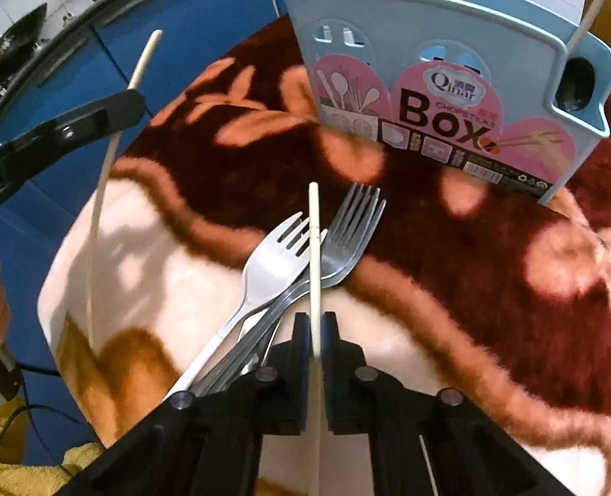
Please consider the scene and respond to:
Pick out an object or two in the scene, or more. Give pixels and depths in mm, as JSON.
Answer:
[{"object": "blanket", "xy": [514, 279], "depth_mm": 114}, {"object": "forks", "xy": [302, 261], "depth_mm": 136}]

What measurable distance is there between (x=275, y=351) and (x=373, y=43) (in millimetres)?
144

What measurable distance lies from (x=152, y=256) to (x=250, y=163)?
93 mm

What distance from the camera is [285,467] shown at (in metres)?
0.102

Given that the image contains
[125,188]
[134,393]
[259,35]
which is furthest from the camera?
[259,35]

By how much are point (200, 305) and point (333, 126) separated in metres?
0.148

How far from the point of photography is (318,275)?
0.128m

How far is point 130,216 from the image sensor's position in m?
0.193

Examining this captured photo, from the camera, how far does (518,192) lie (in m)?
0.136

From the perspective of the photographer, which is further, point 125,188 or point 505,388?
point 125,188

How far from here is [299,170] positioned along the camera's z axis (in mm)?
169

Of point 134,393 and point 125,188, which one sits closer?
point 134,393

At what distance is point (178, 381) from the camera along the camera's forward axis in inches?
5.06

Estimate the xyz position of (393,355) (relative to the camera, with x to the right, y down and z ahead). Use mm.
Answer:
(40, 49, 115)

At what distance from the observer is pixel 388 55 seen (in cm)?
10.8

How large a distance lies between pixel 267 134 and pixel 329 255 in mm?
112

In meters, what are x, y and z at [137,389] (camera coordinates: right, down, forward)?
(-0.105, 0.087, 0.133)

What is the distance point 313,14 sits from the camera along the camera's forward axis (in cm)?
10.5
